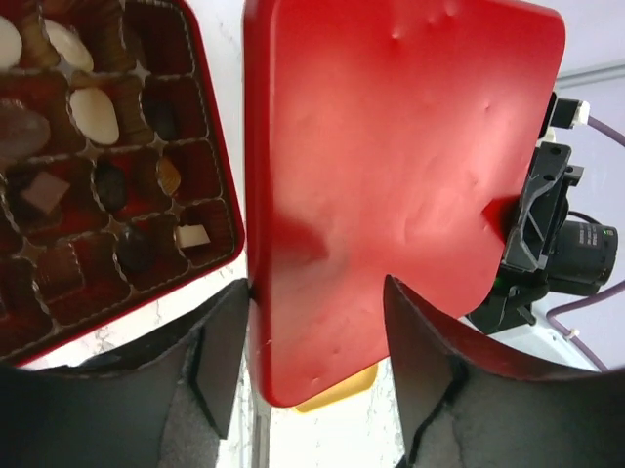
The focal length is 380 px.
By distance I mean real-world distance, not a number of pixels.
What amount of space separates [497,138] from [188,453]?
18.6 cm

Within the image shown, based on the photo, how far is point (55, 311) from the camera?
21.0cm

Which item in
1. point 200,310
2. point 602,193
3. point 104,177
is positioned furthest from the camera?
point 602,193

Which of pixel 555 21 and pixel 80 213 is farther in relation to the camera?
pixel 80 213

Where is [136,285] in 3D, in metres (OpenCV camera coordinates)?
(-0.113, 0.031, 0.236)

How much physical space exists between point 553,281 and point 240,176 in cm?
32.0

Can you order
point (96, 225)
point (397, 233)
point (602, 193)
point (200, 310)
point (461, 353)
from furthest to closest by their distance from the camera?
point (602, 193), point (96, 225), point (397, 233), point (200, 310), point (461, 353)

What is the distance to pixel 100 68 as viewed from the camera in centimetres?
23.8

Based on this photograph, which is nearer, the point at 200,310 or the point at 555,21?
the point at 200,310

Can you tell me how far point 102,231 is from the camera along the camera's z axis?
0.213 metres

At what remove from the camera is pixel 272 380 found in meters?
0.157

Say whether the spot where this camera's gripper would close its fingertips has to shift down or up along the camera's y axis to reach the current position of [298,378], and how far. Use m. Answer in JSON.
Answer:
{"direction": "down", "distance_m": 0.044}

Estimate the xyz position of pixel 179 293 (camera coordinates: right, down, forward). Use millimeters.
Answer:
(-113, 47, 310)

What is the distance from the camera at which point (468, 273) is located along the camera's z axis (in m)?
0.224

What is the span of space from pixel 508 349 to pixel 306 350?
96 millimetres

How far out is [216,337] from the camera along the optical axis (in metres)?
0.100

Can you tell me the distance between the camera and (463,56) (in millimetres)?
151

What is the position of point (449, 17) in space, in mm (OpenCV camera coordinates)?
(48, -80, 138)

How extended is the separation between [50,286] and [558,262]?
15.72 inches

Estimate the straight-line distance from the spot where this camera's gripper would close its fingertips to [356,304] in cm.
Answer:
3.1

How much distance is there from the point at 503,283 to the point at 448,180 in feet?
0.848

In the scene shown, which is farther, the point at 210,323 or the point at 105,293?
the point at 105,293

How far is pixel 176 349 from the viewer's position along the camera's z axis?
0.078 metres

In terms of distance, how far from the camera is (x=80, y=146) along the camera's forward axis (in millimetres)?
206

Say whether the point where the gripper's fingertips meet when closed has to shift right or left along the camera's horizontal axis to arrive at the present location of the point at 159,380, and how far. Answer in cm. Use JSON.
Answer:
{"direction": "left", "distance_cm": 2.5}

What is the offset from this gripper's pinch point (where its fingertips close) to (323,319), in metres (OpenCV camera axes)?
(0.004, 0.016, 0.010)

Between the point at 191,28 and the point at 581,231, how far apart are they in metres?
0.361
